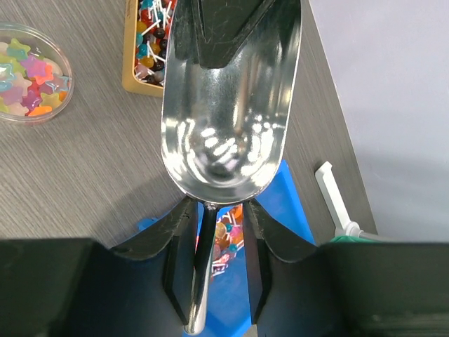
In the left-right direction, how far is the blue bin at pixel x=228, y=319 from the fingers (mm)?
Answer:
6 right
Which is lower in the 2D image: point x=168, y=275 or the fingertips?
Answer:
point x=168, y=275
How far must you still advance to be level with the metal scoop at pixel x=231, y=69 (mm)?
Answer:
36
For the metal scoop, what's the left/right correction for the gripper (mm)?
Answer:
6 right
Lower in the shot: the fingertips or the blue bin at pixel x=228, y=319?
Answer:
the blue bin at pixel x=228, y=319
